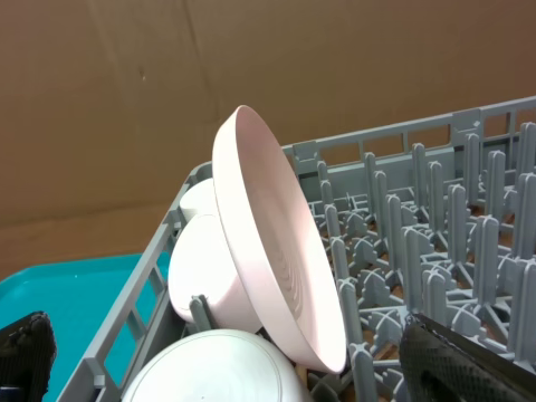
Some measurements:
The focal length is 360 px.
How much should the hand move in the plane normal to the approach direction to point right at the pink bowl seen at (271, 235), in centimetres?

Right: 3.4 centimeters and down: 6.9 centimeters

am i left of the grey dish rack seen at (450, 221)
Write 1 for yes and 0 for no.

1

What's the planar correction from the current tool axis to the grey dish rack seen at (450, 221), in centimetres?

Right: 19.7 centimeters and down: 7.9 centimeters

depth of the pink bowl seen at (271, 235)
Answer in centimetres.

27.8 centimeters

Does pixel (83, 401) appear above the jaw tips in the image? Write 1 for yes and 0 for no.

0

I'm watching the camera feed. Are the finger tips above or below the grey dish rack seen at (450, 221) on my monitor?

Below

